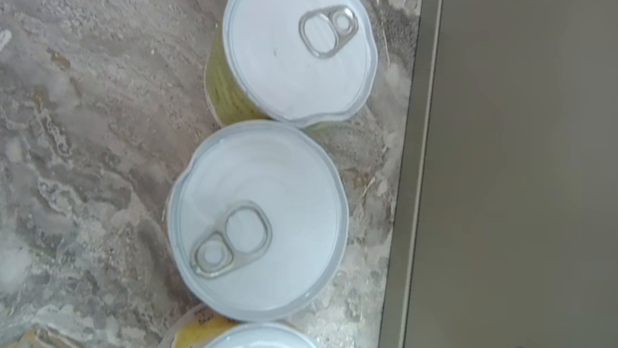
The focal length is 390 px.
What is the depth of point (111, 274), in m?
0.19
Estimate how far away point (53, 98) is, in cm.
18.7
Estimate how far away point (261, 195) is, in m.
0.16
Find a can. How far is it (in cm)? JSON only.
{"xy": [291, 68], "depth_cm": 17.3}
